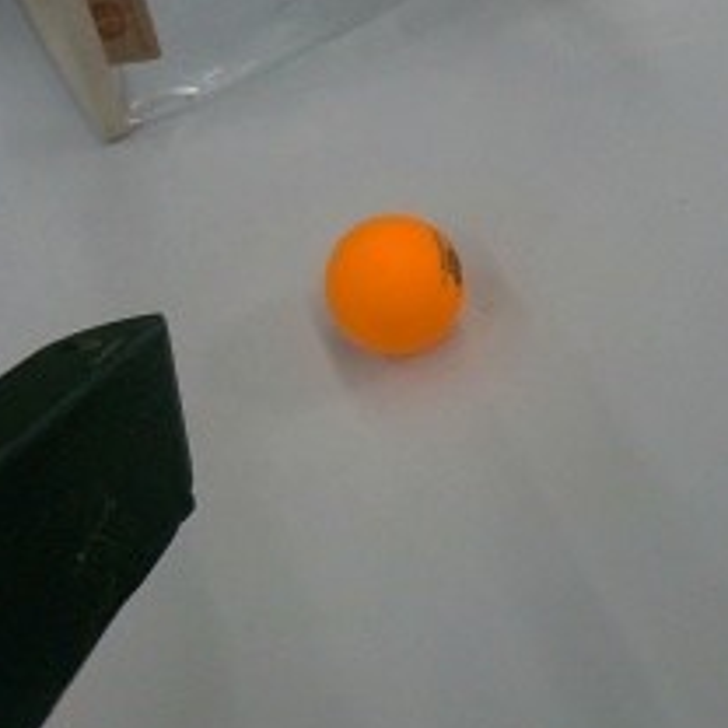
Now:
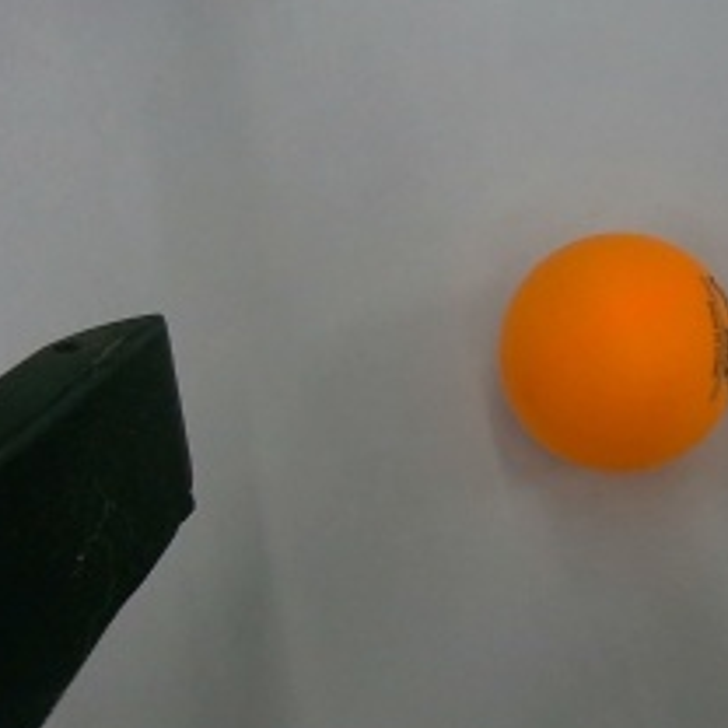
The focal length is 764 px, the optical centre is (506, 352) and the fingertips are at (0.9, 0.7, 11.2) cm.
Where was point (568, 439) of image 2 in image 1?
[370, 327]
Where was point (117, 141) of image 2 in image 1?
[60, 242]
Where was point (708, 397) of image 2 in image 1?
[441, 283]
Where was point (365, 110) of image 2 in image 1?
[232, 201]
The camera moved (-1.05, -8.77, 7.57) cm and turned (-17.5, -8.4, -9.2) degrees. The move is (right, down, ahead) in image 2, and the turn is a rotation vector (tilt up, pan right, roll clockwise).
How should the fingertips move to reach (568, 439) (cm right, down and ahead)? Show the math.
Same point in image 1: (370, 327)
Lens distortion: small
Without the rotation = (370, 327) rotated by (17.5, 8.4, 9.2) degrees = (504, 72)
Disparity in y = 72 − 439 = -367 px
Pixels from centre = 72 − 352 = -280 px
Depth = (focal length × move down − pixels from centre × move ahead) / disparity = (764 × (-8.77) − (-280) × 7.57) / (-367) = (-6700.28 − (-2119.6)) / (-367) = -4580.68 / (-367) = 12.5 cm
Right of the camera = (x − centre x) × depth / focal length = (568 − 506) × 12.5 / 764 = 1.0 cm
Down from the camera = (y − centre y) × depth / focal length = (439 − 352) × 12.5 / 764 = 1.4 cm
From the fingertips = (right, down, depth) − fingertips = (1.0, 1.4, 12.5) − (0.9, 0.7, 11.2) = (0.1, 0.7, 1.3) cm
Between the fingers? maybe
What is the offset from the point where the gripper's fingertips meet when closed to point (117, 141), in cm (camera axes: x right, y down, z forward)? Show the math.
Same point in image 1: (60, 242)
Lens distortion: small
Without the rotation = (60, 242) rotated by (17.5, 8.4, 9.2) degrees = (204, -64)
Disparity in y = -64 − 141 = -205 px
Pixels from centre = -64 − 352 = -416 px
Depth = (focal length × move down − pixels from centre × move ahead) / disparity = (764 × (-8.77) − (-416) × 7.57) / (-205) = (-6700.28 − (-3149.12)) / (-205) = -3551.16 / (-205) = 17.3 cm
Right of the camera = (x − centre x) × depth / focal length = (117 − 506) × 17.3 / 764 = -8.8 cm
Down from the camera = (y − centre y) × depth / focal length = (141 − 352) × 17.3 / 764 = -4.8 cm
From the fingertips = (right, down, depth) − fingertips = (-8.8, -4.8, 17.3) − (0.9, 0.7, 11.2) = (-9.7, -5.5, 6.1) cm
Between the fingers? no
